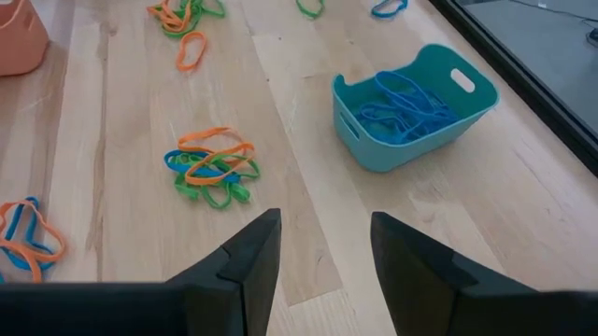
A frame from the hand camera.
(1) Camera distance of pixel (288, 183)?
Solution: About 11.8 in from the camera.
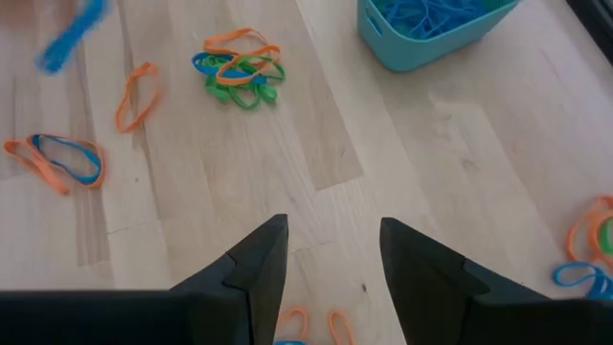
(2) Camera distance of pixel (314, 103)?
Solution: About 12.2 in from the camera.
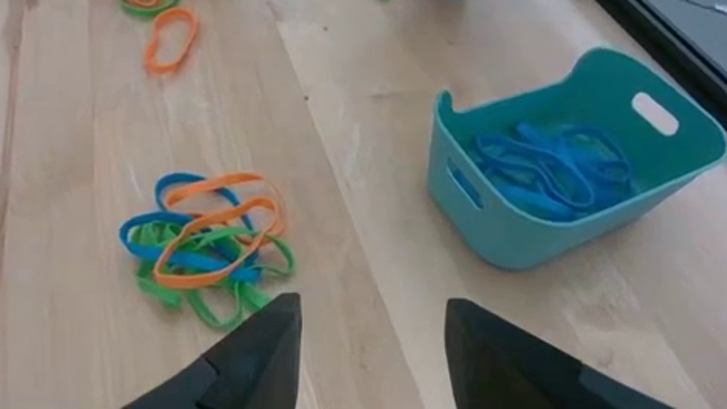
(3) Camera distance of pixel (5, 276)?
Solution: About 9.5 in from the camera.
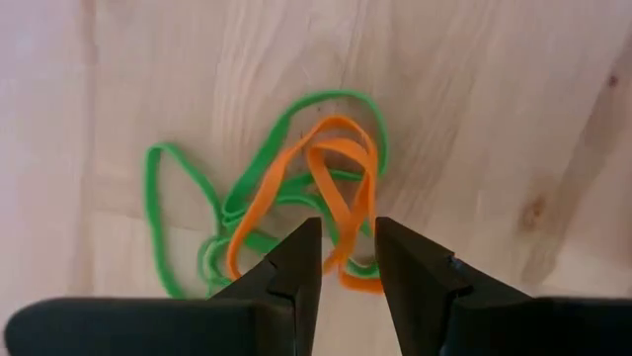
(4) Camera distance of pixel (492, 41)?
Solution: About 4.4 in from the camera.
